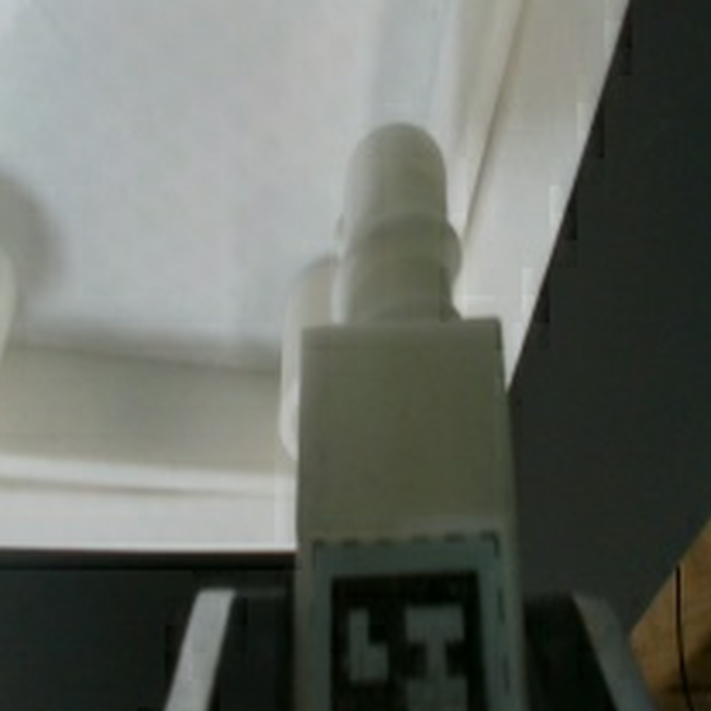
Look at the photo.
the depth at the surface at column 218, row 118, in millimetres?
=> 150 millimetres
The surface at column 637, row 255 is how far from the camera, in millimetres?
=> 186 millimetres
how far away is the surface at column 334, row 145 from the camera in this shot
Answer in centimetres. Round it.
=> 16 centimetres
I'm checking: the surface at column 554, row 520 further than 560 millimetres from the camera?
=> no
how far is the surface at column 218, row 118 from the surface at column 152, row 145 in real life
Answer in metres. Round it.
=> 0.02 metres
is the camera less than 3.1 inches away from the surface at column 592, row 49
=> no
